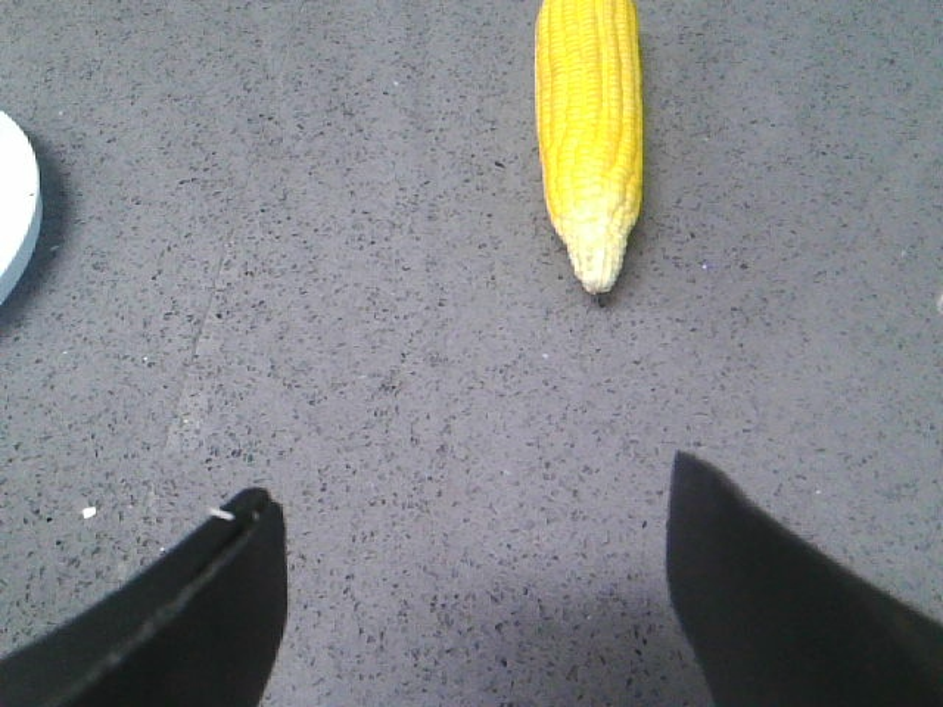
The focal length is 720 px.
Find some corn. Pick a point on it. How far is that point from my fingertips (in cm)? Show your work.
Where the fingertips would meet: pixel (485, 535), depth ≈ 11.7 cm
Corn: pixel (587, 65), depth ≈ 33.3 cm
Forward = object depth − fingertip depth = 33.3 − 11.7 = 21.6 cm
Right of the fingertips ≈ 5.2 cm
Down from the fingertips ≈ -15.6 cm
Straight-line distance = √(forward² + right² + down²) = √(21.6² + 5.2² + (-15.6)²) = 27.1 cm
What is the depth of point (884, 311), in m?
0.317
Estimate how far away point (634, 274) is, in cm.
32.8
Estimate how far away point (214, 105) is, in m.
0.386
